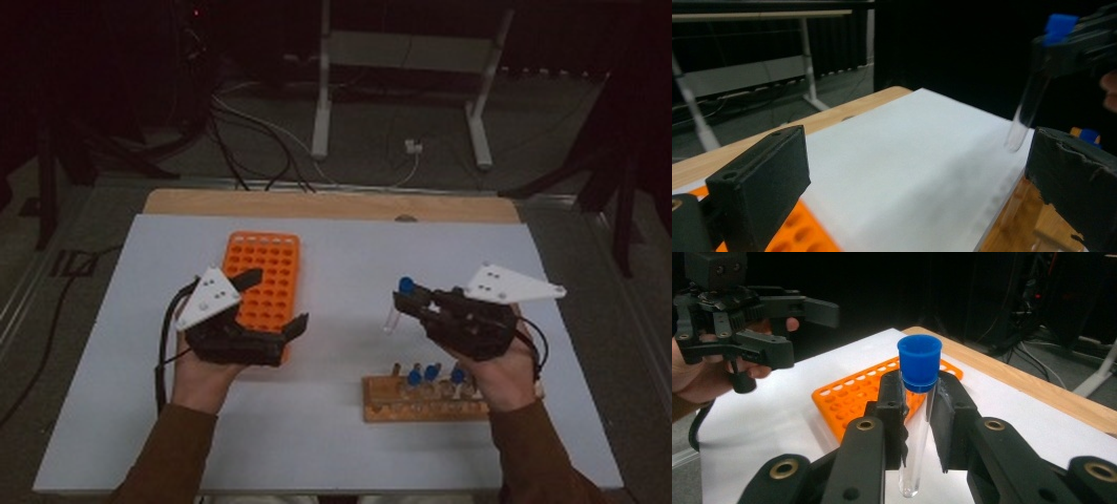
(1) Tell me the distance between the test tube at (915,410) and the spot at pixel (967,404). Use inches.
Solution: ~0.7in
(2) Tell me how much more distant the spot at pixel (869,332) is than the spot at pixel (1048,455). Use inches.
Solution: ~41.5in
(3) What's the distance to the test tube at (915,410) from the camera position in inches?
Solution: ~3.2in
(4) camera to the spot at pixel (952,337) distance pls
Use inches.
Solution: ~68.0in
